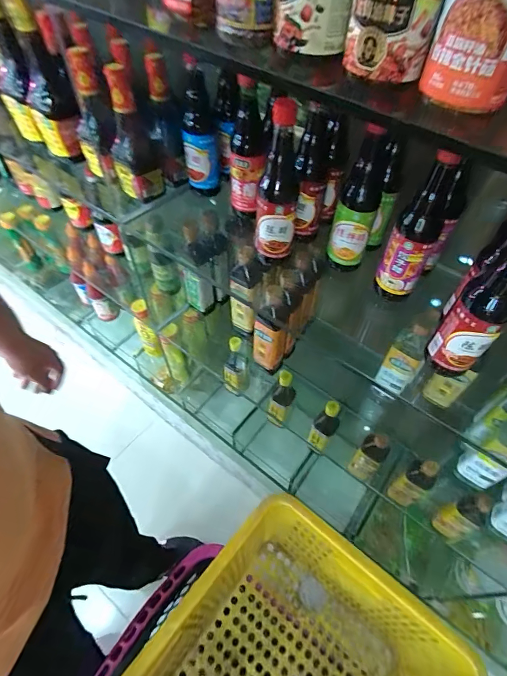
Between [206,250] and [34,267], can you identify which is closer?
[206,250]

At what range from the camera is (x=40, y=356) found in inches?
26.55

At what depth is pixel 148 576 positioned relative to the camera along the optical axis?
3.771 feet

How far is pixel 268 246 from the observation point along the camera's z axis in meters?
0.58

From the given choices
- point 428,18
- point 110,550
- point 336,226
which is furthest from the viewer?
point 110,550

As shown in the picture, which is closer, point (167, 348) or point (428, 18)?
point (428, 18)

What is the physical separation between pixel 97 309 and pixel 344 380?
835 mm

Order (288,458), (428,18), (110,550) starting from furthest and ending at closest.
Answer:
(288,458)
(110,550)
(428,18)

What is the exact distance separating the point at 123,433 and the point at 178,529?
0.43 metres

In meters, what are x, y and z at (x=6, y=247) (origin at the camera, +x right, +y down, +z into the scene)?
(-0.896, -0.334, 1.417)

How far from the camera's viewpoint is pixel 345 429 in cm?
115.0

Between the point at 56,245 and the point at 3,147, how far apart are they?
34.9cm

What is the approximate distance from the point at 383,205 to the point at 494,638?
3.502ft

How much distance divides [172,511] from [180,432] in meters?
0.30

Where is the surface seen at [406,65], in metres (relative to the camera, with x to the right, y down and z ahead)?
(0.119, -0.211, 0.267)

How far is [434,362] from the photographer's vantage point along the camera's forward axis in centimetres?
48.6

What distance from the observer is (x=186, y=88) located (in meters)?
0.60

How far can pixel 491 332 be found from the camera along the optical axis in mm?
406

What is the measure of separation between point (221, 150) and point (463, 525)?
3.187 feet

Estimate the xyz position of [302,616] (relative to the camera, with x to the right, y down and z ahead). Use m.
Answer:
(0.101, 0.555, 0.751)

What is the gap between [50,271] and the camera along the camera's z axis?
4.797 ft

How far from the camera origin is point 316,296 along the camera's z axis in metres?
0.84

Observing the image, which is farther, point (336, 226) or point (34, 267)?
point (34, 267)
